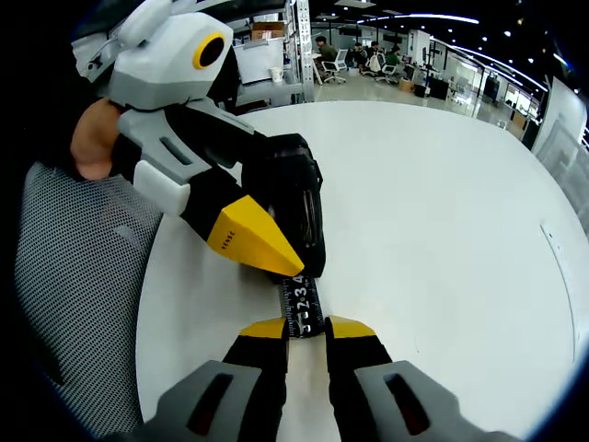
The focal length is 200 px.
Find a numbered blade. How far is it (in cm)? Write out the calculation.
Pixel: (302, 305)
Edge pixels: (285, 309), (319, 304)
Size in pixels = sqrt((319 - 285)^2 + (309 - 304)^2) = 34 px
Physical size ≈ 2.1 cm
Depth = focal length * physical size / size in pixels = 200 * 2.1 / 34 = 12.4 cm
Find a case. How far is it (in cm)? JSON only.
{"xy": [292, 197], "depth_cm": 10.3}
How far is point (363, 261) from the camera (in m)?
0.149
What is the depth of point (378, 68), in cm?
310.2
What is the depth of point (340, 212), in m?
0.183
